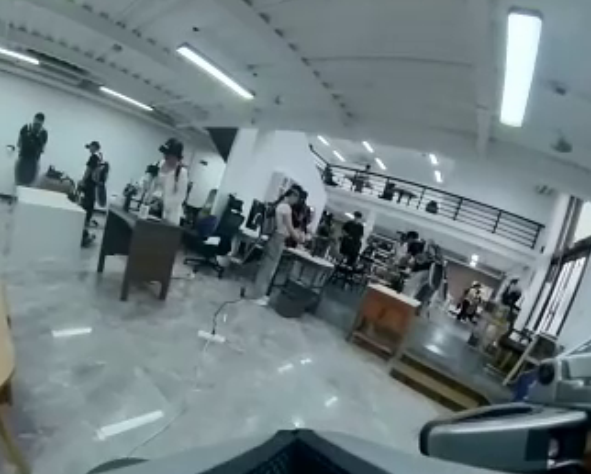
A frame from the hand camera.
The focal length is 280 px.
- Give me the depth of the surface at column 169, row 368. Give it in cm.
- About 156.0 centimetres.
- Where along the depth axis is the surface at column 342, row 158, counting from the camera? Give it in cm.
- It's 581.0 centimetres away.
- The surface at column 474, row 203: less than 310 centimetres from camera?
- No.
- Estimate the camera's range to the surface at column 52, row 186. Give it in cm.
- Roughly 381.9 centimetres from the viewpoint.
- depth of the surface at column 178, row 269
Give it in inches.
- The depth is 147.7 inches.
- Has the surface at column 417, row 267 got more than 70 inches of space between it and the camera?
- Yes.
